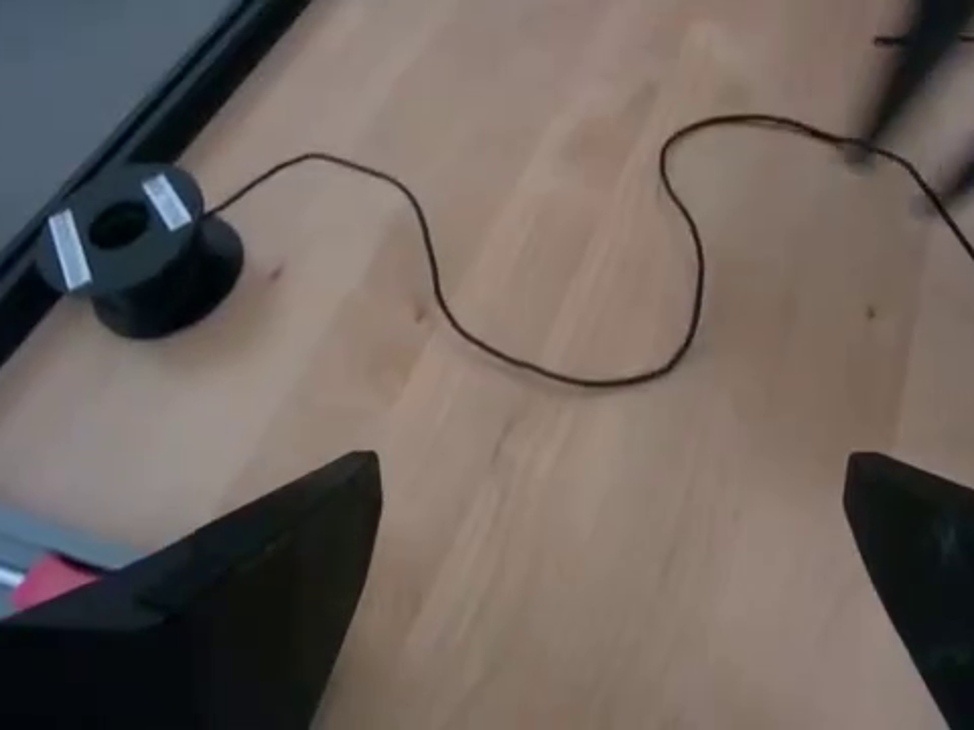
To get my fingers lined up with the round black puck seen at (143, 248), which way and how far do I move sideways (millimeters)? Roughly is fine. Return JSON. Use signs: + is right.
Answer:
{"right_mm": -172}
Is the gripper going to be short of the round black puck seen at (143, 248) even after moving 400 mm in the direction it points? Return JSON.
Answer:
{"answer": false}
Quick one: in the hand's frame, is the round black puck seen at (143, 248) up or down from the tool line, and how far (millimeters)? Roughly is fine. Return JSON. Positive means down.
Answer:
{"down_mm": -14}
